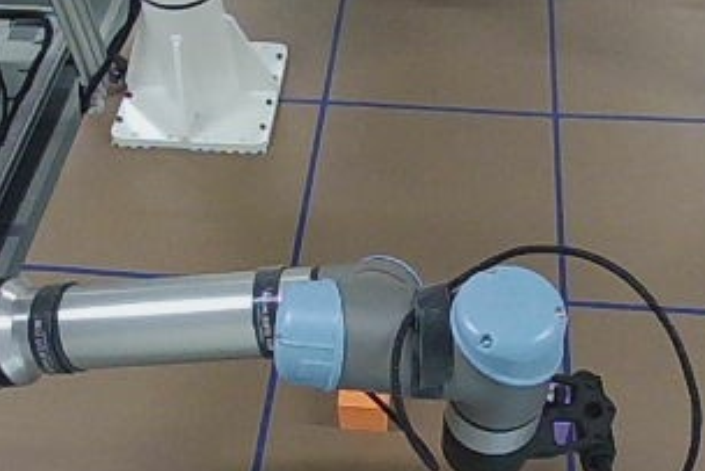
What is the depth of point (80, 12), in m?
1.34
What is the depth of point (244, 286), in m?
0.70
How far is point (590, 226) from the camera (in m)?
1.32
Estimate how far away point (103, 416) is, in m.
1.13
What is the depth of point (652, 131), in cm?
144.5
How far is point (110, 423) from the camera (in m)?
1.12
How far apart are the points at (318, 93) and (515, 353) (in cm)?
106.4
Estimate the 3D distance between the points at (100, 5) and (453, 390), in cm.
107.3
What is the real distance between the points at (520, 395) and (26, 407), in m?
0.80
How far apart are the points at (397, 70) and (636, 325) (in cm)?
64.5
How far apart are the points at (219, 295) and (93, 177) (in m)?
0.78
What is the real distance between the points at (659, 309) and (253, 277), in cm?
70.7
